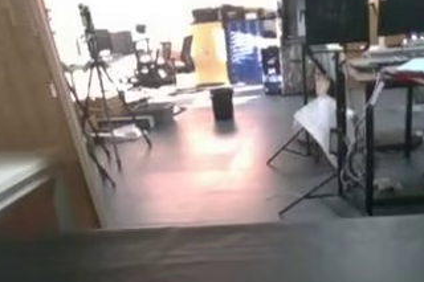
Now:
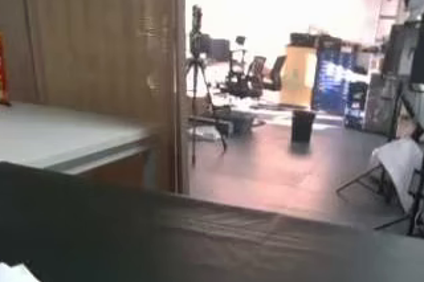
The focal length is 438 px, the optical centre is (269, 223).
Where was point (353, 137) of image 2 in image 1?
[275, 103]
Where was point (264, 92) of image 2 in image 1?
[178, 76]
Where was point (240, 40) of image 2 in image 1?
[140, 29]
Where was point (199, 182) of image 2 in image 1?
[130, 186]
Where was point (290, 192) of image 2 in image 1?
[223, 175]
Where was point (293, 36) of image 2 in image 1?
[195, 13]
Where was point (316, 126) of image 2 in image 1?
[236, 100]
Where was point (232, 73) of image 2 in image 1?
[141, 64]
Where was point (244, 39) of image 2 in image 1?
[144, 27]
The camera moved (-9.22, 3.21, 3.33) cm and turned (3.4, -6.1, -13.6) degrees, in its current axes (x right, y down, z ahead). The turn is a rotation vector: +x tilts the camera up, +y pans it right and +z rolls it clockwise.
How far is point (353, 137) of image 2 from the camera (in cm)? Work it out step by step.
Match in image 1: (275, 103)
Lens distortion: small
Without the rotation = (275, 103) rotated by (-3.4, 6.1, 13.6) degrees = (346, 139)
Parallax in x = 346 − 353 = -7 px, too small to triangulate
Depth ≈ 577.4 cm
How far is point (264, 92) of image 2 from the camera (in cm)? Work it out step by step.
Match in image 1: (178, 76)
Lens distortion: small
Without the rotation = (178, 76) rotated by (-3.4, 6.1, 13.6) degrees = (259, 95)
Parallax in x = 259 − 264 = -5 px, too small to triangulate
Depth ≈ 628.2 cm
